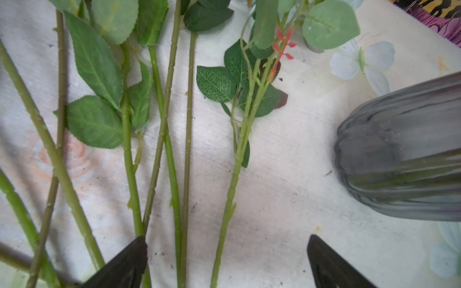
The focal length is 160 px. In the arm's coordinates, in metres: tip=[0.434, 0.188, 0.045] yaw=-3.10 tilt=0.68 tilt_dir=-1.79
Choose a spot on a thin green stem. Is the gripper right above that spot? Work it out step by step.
Thin green stem: at (53, 276)
Where the gripper would land: (217, 226)
Gap right in the picture: about -0.106 m
Gap up in the picture: about -0.023 m
Picture right, in the arm's axes = (cos(yaw), sin(yaw)) = (cos(-3.10), sin(-3.10)) = (-0.999, -0.042)
Picture up, in the arm's axes = (-sin(yaw), cos(yaw)) = (0.042, -0.999)
Move = gap right * picture right + gap up * picture up = -0.106 * (-0.999, -0.042) + (-0.023) * (0.042, -0.999) = (0.105, 0.027) m
Goal = tip + move = (0.434, 0.188) + (0.105, 0.027) = (0.539, 0.215) m
Length of the move = sqrt(0.105^2 + 0.027^2) = 0.108 m
Lined up (within 0.02 m)? 0.108 >= 0.02, so no
